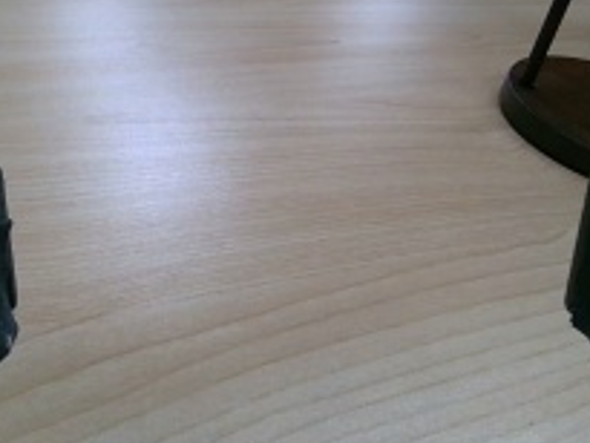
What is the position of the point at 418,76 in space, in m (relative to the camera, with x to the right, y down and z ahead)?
(0.060, -0.071, 0.310)

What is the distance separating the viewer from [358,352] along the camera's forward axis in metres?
0.168

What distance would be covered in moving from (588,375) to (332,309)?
0.231ft

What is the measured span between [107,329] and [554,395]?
11.6 centimetres

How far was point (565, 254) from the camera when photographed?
0.724 feet

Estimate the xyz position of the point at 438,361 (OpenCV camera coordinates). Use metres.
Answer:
(0.037, 0.037, 0.172)

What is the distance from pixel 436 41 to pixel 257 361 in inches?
9.86

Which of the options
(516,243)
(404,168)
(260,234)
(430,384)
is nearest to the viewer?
(430,384)

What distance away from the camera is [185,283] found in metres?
0.173

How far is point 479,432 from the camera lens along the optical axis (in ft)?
0.516

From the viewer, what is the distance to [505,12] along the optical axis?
0.416 m

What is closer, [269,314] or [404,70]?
[269,314]

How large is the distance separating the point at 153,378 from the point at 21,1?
0.757ft

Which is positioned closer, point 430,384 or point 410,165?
point 430,384

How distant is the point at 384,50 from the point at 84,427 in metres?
0.252

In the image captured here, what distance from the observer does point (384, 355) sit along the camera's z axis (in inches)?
6.67

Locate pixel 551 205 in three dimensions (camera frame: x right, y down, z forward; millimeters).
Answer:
(94, -6, 242)

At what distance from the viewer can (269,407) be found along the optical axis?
0.149 m

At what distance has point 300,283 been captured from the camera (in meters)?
0.183

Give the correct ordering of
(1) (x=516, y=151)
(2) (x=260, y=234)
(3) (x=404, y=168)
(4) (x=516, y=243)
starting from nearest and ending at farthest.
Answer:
1. (2) (x=260, y=234)
2. (4) (x=516, y=243)
3. (3) (x=404, y=168)
4. (1) (x=516, y=151)

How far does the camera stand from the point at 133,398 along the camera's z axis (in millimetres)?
143

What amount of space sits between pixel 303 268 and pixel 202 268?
0.030 metres

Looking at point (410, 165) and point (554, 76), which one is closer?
point (410, 165)
